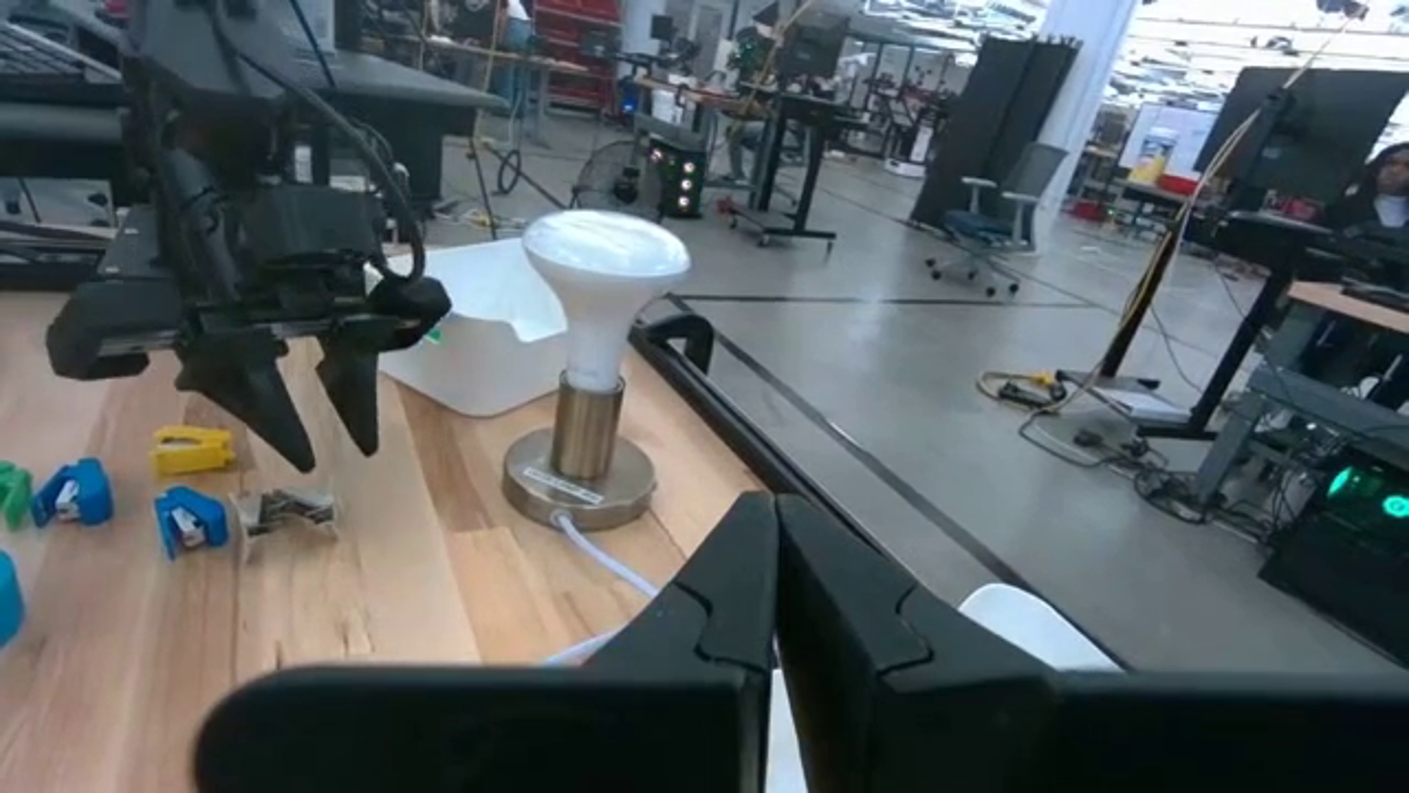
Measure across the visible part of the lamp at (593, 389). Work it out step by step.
Actual size ≈ 18.4 cm
Endpoints: (583, 527), (608, 213)
Size in pixels = sqrt((608 - 583)^2 + (527 - 213)^2) = 315 px
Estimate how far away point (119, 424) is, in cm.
43.5
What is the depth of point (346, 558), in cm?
37.3
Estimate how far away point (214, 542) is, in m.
0.360
